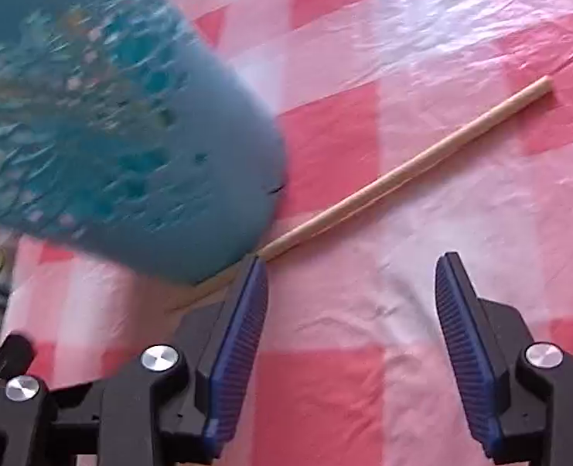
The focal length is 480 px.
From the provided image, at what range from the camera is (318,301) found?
0.175 meters

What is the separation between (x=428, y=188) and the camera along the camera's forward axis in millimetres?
163

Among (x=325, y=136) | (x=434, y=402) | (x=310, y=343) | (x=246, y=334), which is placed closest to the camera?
(x=246, y=334)

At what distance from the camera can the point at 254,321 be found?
0.370 ft

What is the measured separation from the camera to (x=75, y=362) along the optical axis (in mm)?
255

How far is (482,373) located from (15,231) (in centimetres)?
15.2

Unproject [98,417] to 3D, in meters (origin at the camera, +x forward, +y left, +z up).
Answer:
(0.078, 0.035, -0.035)

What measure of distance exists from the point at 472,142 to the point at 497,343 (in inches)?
3.70

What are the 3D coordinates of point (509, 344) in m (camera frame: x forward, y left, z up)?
(0.085, -0.043, -0.023)

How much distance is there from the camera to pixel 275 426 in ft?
0.547

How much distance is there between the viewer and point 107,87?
131 millimetres

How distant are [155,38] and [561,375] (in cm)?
14.6

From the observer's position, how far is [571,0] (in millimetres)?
145

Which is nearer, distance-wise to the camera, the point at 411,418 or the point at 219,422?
the point at 219,422

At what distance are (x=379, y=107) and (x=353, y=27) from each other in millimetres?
56

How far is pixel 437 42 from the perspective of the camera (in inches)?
7.14

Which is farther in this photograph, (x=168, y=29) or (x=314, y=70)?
(x=314, y=70)

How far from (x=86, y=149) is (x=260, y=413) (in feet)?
0.365

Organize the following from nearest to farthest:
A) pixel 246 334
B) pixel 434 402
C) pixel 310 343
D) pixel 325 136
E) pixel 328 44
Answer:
pixel 246 334 < pixel 434 402 < pixel 310 343 < pixel 325 136 < pixel 328 44

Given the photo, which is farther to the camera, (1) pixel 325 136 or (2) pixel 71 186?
(1) pixel 325 136

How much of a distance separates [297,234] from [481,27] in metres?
0.113

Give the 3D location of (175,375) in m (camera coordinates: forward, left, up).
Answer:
(0.083, 0.021, -0.026)

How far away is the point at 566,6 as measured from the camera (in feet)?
0.480
